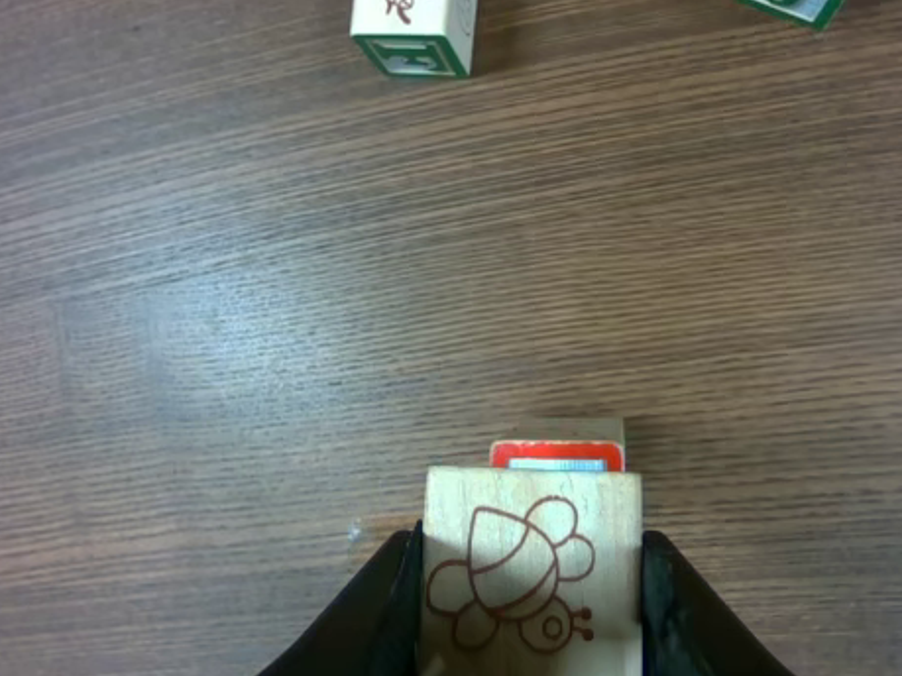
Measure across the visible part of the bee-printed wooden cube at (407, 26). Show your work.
Physical span ≈ 3.9 cm
Opposite edges: (352, 26), (474, 26)
Apparent span = 474 - 352 = 122 px
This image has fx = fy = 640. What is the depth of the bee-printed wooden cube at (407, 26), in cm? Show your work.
Depth = focal length * physical span / apparent span = 640 * 3.9 / 122 = 20.5 cm
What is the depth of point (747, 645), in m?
0.062
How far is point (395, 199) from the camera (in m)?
0.216
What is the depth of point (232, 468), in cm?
21.9
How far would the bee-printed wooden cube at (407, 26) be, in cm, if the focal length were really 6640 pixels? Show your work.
Depth = focal length * physical span / apparent span = 6640 * 3.9 / 122 = 212.3 cm
